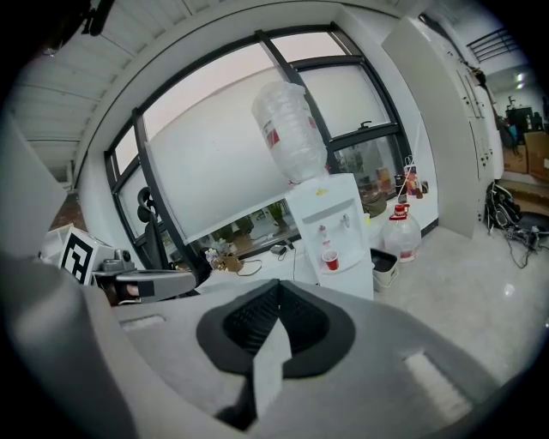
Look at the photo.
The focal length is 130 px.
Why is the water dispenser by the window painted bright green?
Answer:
It isn't green; the water dispenser is white.
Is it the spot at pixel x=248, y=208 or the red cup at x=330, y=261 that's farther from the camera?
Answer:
The spot at pixel x=248, y=208
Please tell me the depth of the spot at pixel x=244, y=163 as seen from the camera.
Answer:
108.5 centimeters
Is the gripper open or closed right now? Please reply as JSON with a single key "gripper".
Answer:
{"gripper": "open"}
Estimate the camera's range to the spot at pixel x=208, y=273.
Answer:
119.6 centimeters
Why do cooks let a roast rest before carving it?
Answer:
Resting lets the juices settle back through the meat, so less runs out when it's sliced.
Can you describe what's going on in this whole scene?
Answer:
This is a wide fisheye view of a bright indoor room with large dark-framed windows, seen from just behind a grey gripper. A water dispenser with a big bottle on top stands in front of the windows, with tall pale cabinets to the right. Various items are scattered around the edges, including boxes and a tangle of dark cables on the floor.
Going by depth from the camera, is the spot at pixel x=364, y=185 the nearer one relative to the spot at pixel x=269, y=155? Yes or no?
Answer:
No
